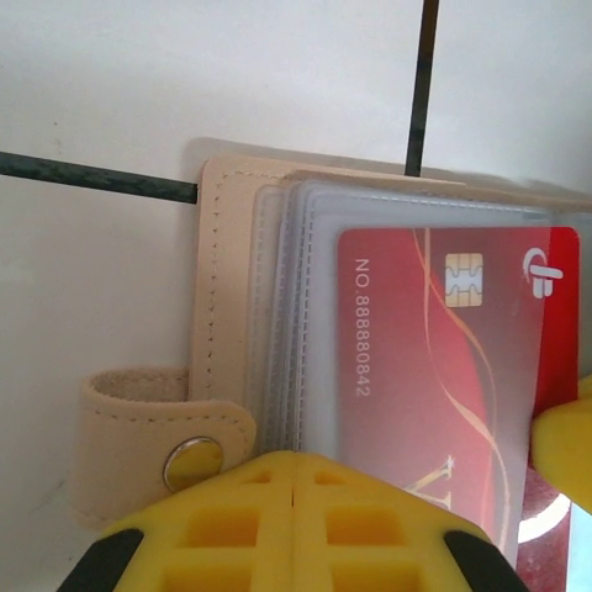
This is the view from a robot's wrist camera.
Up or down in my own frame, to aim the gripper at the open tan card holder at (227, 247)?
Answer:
Move up.
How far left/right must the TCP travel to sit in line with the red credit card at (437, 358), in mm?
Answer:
That's 29 millimeters to the right.
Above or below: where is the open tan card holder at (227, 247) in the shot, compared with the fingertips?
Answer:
The open tan card holder at (227, 247) appears above the fingertips in the shot.
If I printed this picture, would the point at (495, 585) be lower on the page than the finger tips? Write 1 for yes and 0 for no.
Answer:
1.
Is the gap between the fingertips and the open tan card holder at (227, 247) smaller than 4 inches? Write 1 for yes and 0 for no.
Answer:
1
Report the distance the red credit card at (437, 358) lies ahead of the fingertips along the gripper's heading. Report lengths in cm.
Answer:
1.4 centimeters in the pointing direction.
